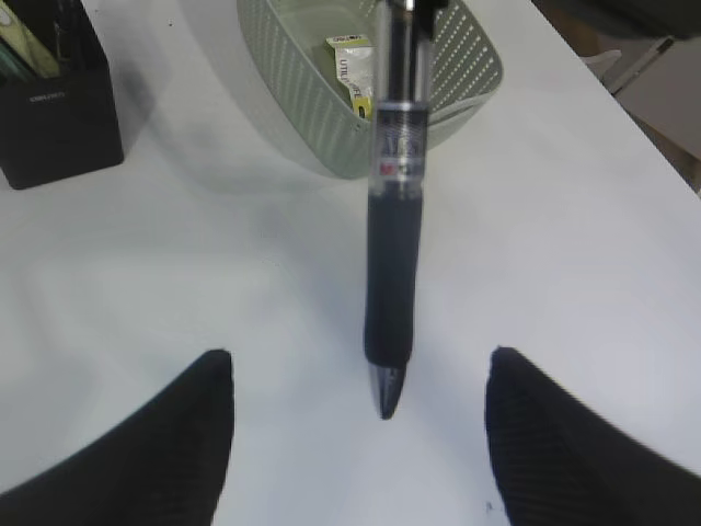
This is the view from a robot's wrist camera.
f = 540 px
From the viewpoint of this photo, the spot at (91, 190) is 38.3 cm away.
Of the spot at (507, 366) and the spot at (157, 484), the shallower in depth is the spot at (157, 484).
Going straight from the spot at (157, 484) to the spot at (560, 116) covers 55.9 cm.
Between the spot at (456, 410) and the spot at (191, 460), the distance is 32.3 cm.
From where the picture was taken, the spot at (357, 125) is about 36.8 cm away.
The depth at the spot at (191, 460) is 9.3 cm.
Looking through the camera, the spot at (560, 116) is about 55.4 cm away.
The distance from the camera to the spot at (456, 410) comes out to 38.8 cm.
